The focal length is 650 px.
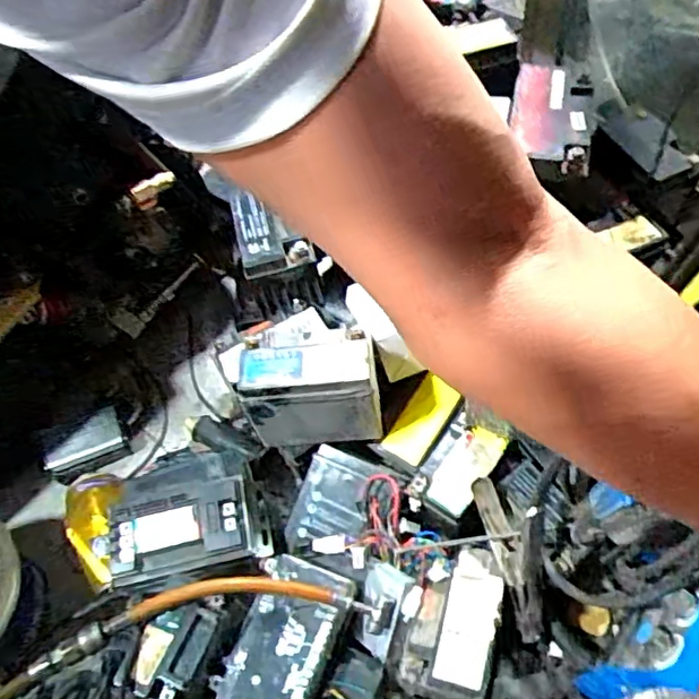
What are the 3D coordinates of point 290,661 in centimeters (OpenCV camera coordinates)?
(-5.7, 30.1, 61.5)

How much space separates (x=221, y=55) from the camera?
20.5 cm

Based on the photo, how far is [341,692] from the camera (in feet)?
2.057

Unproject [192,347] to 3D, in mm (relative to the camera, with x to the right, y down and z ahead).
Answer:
(-222, -1, 940)

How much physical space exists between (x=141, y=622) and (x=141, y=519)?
0.111 m

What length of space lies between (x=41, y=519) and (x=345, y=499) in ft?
1.298

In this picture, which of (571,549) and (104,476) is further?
(104,476)

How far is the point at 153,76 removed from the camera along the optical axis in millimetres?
219

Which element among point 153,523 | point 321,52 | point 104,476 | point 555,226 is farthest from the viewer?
point 104,476

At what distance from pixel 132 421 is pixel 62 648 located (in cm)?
34.4

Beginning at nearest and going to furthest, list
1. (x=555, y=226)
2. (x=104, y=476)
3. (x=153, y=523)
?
(x=555, y=226)
(x=153, y=523)
(x=104, y=476)

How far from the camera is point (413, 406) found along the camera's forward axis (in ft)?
2.400

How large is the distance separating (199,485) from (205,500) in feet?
0.124

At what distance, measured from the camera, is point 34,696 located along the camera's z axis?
0.632 meters

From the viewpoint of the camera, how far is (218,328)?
952 millimetres

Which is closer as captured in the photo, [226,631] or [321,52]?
[321,52]

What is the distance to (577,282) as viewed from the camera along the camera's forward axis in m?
0.262

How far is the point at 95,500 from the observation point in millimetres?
768

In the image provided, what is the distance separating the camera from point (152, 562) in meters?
0.663

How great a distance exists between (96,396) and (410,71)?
2.577ft

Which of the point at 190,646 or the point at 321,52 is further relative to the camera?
the point at 190,646

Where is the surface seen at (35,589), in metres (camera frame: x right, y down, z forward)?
(-0.344, 0.265, 0.719)

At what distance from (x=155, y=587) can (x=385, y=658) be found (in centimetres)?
24.0
